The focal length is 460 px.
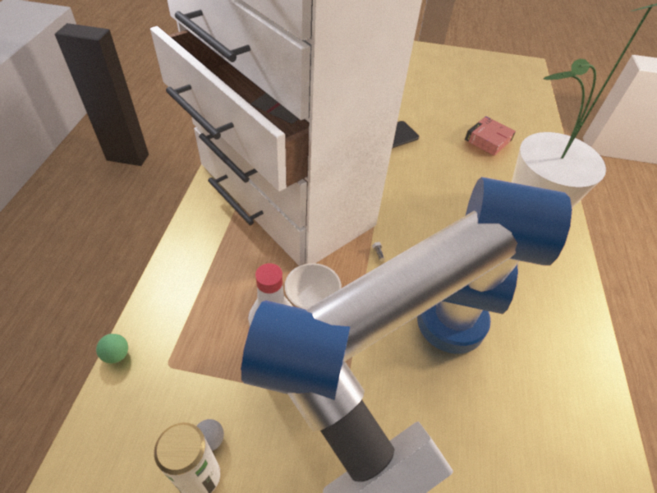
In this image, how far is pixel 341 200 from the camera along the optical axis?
2.418ft

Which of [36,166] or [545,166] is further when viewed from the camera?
[36,166]

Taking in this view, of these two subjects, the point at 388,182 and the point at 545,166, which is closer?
the point at 545,166

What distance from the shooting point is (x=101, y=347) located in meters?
0.65

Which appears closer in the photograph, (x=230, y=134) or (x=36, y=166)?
(x=230, y=134)

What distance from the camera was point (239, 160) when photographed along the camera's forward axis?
2.567 ft

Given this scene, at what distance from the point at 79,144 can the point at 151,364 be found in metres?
1.92

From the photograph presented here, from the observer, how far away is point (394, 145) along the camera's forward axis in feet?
3.37

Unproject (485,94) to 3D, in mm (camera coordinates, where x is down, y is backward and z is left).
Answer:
(-393, -1190, -408)

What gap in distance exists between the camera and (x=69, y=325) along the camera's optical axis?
1.61 m

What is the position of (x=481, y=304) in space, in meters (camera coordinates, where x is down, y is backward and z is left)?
(0.079, -0.624, -0.208)

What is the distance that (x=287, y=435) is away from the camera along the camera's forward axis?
0.63 m

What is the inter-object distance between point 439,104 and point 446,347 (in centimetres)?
68.5

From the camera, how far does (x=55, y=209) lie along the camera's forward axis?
6.376ft

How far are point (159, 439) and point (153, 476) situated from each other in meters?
0.14

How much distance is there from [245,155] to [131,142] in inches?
62.84

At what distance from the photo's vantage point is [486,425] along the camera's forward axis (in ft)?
2.13
